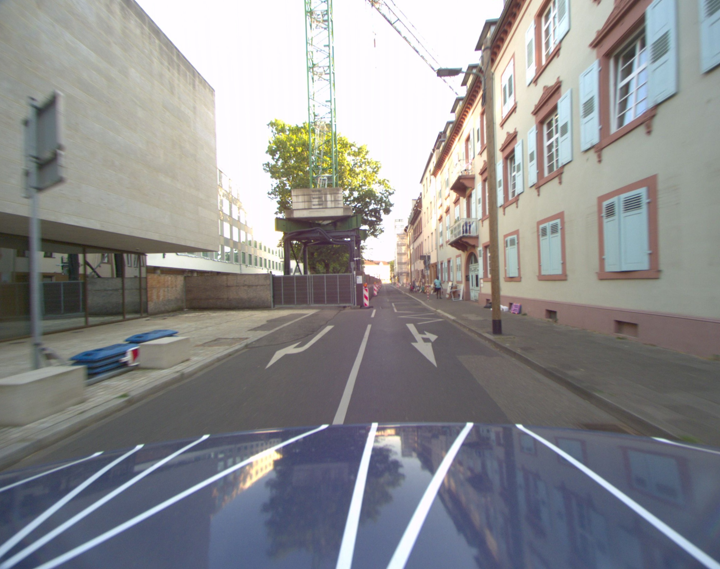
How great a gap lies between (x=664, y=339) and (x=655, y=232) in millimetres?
1994

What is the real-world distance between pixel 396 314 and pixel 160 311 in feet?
38.9

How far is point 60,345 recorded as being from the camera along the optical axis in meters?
8.28

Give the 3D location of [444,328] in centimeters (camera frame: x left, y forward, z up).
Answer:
(-298, 963, -153)

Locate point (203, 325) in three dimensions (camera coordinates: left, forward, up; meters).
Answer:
(6.24, 11.71, -1.62)

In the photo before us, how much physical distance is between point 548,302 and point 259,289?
14.2 metres

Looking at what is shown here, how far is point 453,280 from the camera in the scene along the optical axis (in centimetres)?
2063

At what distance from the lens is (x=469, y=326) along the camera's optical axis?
9417 millimetres

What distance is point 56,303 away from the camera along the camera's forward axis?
16078 millimetres

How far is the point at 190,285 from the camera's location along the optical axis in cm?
1679

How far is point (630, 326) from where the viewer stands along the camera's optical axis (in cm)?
554

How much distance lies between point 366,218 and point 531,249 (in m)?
31.9

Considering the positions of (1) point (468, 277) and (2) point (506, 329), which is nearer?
(2) point (506, 329)

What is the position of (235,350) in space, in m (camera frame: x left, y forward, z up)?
(3.10, 7.28, -1.65)

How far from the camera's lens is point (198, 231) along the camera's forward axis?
1209 cm

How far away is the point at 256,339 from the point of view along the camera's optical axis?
27.6ft

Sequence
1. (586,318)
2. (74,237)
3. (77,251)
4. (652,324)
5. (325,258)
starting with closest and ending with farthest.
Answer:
1. (652,324)
2. (586,318)
3. (74,237)
4. (77,251)
5. (325,258)

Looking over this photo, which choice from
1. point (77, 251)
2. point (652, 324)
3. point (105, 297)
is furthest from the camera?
point (105, 297)

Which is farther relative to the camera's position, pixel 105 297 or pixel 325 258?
pixel 325 258

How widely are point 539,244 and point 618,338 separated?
3.93 m

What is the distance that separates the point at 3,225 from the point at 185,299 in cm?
1071

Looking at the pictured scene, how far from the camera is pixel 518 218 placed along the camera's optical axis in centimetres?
1034

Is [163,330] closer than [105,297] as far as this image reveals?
Yes
